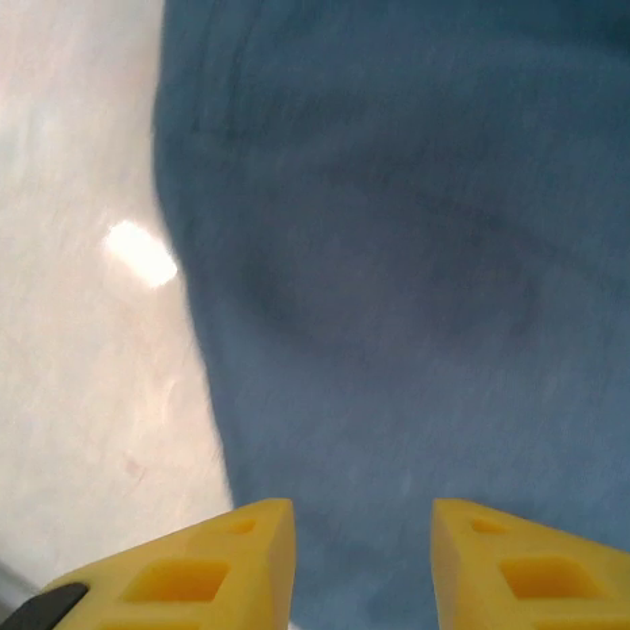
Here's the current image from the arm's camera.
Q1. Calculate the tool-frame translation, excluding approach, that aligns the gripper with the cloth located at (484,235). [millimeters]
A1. right: 27 mm and up: 39 mm

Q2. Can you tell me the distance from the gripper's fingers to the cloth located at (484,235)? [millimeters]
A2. 66 mm

